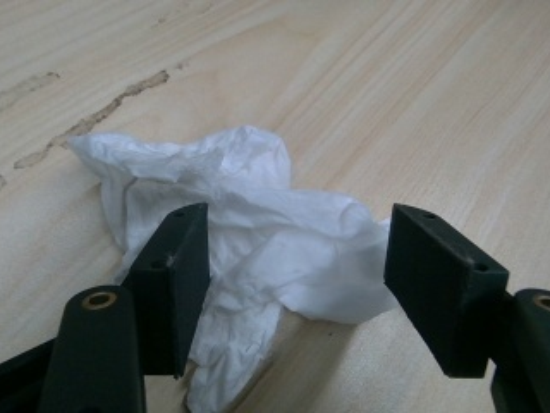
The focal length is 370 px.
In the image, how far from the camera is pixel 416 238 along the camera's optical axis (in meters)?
0.08

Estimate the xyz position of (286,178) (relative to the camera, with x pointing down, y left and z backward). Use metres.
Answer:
(-0.008, -0.003, -0.107)

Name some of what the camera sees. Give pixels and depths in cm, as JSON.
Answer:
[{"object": "table", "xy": [358, 126], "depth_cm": 14.9}]

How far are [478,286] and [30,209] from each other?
117mm

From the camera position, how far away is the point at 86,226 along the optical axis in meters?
0.11

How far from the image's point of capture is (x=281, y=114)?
5.63 inches

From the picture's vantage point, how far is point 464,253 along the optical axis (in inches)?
2.79

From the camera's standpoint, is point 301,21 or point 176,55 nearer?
point 176,55

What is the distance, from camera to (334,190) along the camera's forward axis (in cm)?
13.3

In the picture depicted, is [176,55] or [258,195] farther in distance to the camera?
[176,55]

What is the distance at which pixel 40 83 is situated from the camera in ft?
0.41

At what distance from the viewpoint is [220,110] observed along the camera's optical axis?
0.451ft

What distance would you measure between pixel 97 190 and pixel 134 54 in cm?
6.2

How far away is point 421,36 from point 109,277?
0.18m

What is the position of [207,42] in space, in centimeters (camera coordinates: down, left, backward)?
(-6.7, 2.8, -15.1)

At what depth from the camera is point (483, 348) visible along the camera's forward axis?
7.1 cm

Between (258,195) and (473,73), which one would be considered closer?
(258,195)

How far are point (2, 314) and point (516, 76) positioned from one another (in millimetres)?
230
